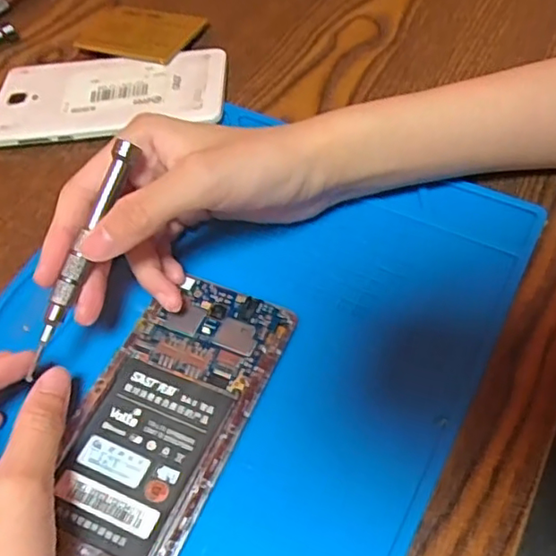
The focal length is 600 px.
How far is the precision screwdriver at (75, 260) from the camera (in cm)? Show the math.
Edge pixels: (132, 143), (30, 382)
True size across the line of sight ≈ 10.9 cm
Apparent size = √((132 - 30)² + (382 - 143)²) = 260 px
Depth = focal length × true size / apparent size = 600 × 10.9 / 260 = 25.2 cm
